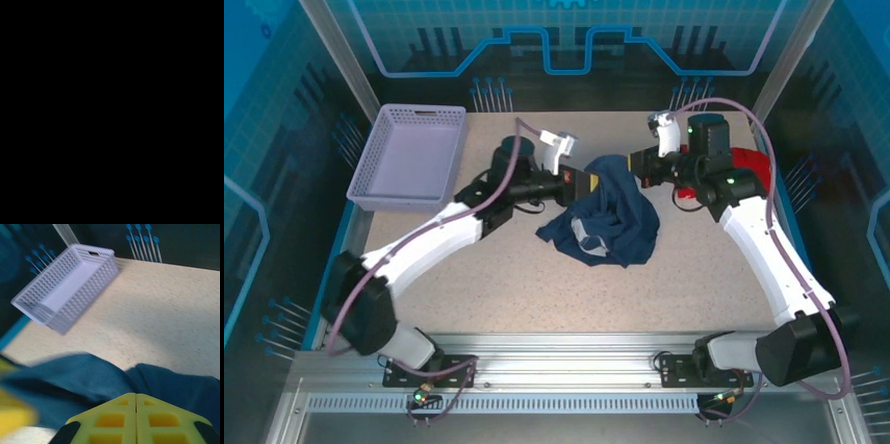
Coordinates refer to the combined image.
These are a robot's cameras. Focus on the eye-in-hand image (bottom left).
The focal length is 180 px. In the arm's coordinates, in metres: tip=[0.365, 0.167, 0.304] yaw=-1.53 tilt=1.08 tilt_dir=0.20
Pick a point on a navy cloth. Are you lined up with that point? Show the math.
Navy cloth: pixel (96, 379)
Spot straight below the gripper: (182, 442)
Gap right in the picture ≈ -0.039 m
Gap up in the picture ≈ 0.026 m
Picture right, in the arm's axes = (cos(yaw), sin(yaw)) = (cos(-1.53), sin(-1.53)) = (0.041, -0.999)
Picture up, in the arm's axes = (-sin(yaw), cos(yaw)) = (0.999, 0.041)
Move = gap right × picture right + gap up × picture up = -0.039 × (0.041, -0.999) + 0.026 × (0.999, 0.041) = (0.024, 0.040) m
New position = tip + move = (0.365, 0.167) + (0.024, 0.040) = (0.389, 0.207) m
Length of the move = √(0.024² + 0.040²) = 0.047 m
Lined up (within 0.02 m)? 0.047 ≥ 0.02, so no
